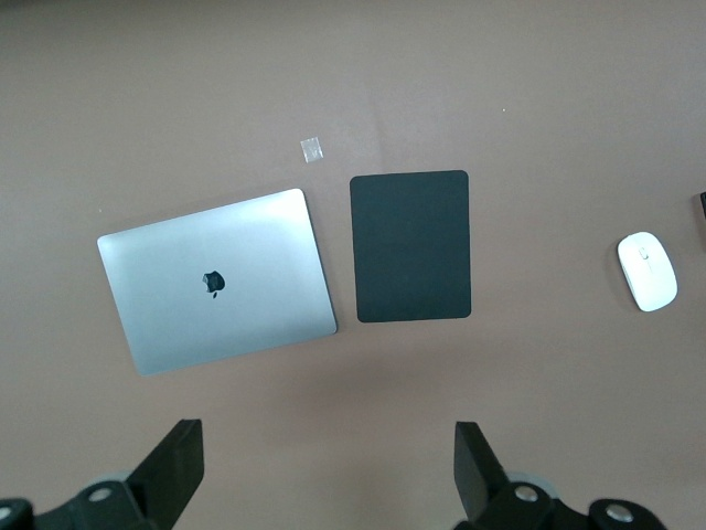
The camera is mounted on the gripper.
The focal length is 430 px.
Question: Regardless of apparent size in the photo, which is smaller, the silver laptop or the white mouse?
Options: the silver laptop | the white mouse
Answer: the white mouse

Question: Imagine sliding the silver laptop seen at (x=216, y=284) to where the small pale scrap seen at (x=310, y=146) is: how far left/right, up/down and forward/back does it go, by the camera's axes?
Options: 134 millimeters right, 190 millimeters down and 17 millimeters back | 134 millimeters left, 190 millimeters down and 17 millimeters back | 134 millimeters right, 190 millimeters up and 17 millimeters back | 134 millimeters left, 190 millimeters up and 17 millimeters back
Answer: 134 millimeters right, 190 millimeters up and 17 millimeters back

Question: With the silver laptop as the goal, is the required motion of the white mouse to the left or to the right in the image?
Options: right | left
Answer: left

